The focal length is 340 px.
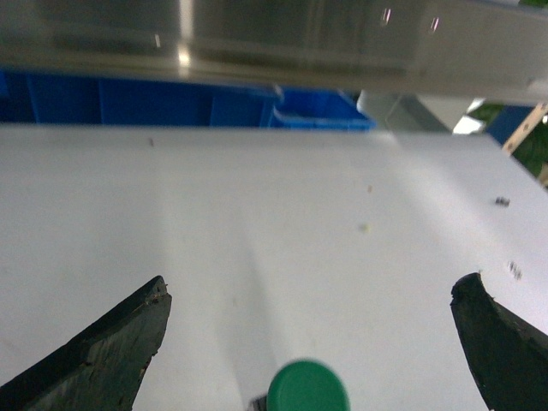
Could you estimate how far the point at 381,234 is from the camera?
1.175 ft

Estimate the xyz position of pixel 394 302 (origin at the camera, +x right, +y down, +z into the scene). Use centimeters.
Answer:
(10.2, 8.2, 29.9)

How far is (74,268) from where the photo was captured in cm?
26.1

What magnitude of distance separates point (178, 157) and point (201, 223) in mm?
97

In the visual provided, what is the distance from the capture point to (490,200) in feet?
1.460

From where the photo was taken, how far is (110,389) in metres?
0.075

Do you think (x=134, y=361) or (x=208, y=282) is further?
(x=208, y=282)

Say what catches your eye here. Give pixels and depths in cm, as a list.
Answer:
- green button (308, 390): 16.3 cm

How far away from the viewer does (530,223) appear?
16.96 inches

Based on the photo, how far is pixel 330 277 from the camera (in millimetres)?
304

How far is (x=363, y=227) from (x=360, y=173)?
0.095 meters

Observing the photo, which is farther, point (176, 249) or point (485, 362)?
point (176, 249)

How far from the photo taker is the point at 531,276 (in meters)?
0.364

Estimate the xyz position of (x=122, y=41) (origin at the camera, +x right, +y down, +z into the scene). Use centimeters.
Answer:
(-12.2, -13.1, 26.5)

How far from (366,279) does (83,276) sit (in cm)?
23.5

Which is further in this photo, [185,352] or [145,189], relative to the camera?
[145,189]

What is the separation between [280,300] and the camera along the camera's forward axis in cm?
27.9

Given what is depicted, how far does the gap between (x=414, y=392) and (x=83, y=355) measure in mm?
248
